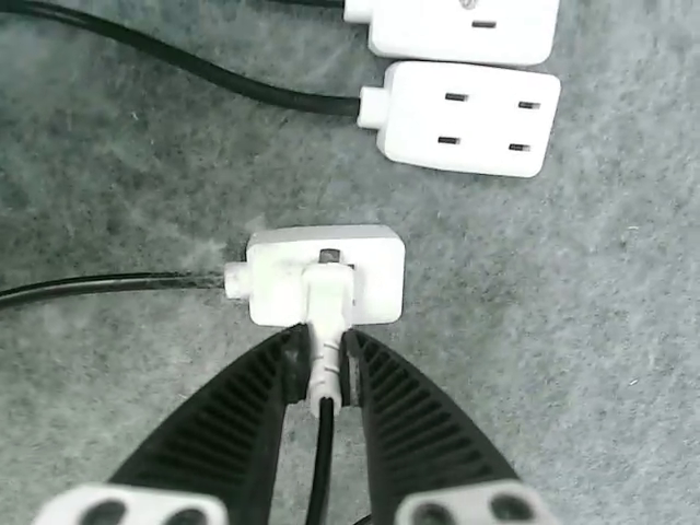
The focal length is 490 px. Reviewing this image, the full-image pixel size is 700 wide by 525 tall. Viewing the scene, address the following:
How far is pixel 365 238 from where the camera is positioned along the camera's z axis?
5.97 inches

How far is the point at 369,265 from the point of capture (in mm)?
155

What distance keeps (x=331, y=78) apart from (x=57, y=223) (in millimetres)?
95

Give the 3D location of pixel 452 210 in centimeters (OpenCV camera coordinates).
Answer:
(3.2, -1.8, 17.1)

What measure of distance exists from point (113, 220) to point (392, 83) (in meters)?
0.095

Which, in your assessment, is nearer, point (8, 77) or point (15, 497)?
point (8, 77)

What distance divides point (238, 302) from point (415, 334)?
0.217 feet

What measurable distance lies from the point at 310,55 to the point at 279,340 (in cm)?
8.4

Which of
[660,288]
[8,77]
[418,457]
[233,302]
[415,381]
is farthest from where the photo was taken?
[660,288]

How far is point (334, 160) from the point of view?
0.158 metres

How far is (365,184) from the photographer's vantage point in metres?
0.163

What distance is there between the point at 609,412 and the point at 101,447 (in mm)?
209

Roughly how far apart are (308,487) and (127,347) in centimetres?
9.3

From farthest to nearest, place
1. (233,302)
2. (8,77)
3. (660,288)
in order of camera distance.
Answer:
1. (660,288)
2. (233,302)
3. (8,77)

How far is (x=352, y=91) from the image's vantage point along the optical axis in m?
0.151

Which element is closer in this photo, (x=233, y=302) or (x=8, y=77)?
(x=8, y=77)

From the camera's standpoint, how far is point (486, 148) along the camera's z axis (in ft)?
0.475

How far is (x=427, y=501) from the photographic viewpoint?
7.6cm

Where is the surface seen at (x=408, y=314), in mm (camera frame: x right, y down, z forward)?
(18, 19, 183)

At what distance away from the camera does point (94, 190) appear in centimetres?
15.0

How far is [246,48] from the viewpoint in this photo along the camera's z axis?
0.469 feet

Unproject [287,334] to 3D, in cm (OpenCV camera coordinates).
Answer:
(-1.9, 1.8, 12.7)

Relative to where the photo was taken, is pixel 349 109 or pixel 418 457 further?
pixel 349 109
